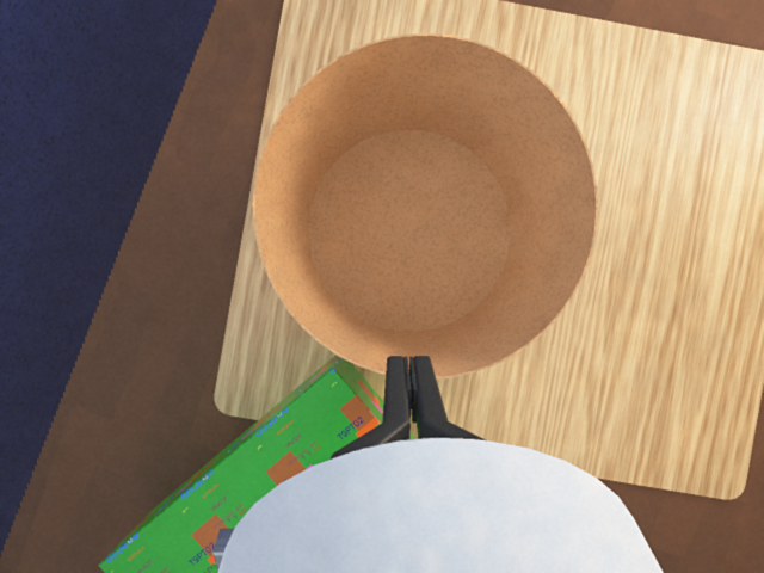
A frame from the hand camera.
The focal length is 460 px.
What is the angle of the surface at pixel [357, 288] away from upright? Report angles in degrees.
90

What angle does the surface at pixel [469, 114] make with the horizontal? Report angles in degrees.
83

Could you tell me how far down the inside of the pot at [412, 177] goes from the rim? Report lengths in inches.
5

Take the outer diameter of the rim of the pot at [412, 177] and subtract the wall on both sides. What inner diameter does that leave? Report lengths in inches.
7

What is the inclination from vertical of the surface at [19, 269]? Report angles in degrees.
0

